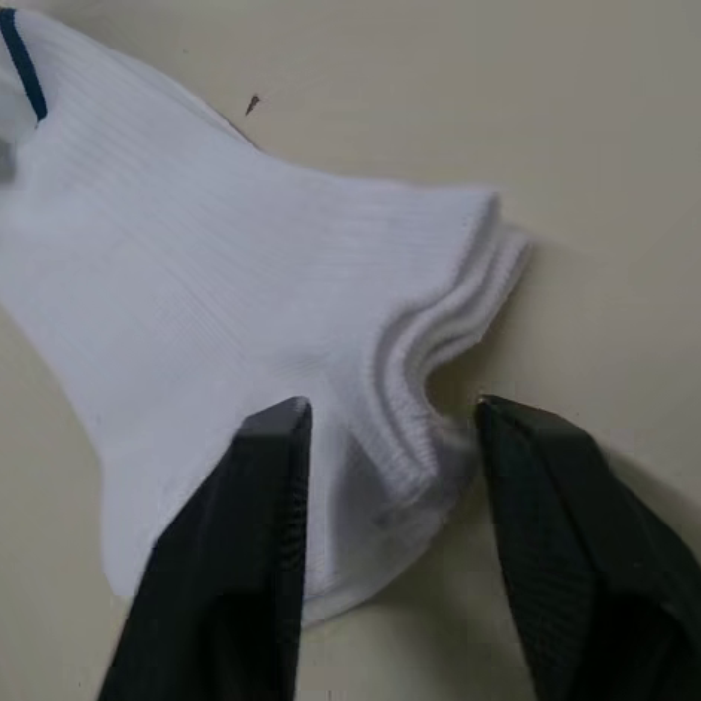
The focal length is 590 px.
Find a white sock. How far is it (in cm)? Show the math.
Location: (194, 279)
Opposite edges: (101, 537), (253, 147)
Apparent size = √((253 - 101)² + (537 - 147)²) = 419 px
Physical size ≈ 10.7 cm
Depth = focal length × physical size / apparent size = 590 × 10.7 / 419 = 15.1 cm
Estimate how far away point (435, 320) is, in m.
0.098
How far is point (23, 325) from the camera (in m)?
0.184
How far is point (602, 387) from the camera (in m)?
0.100
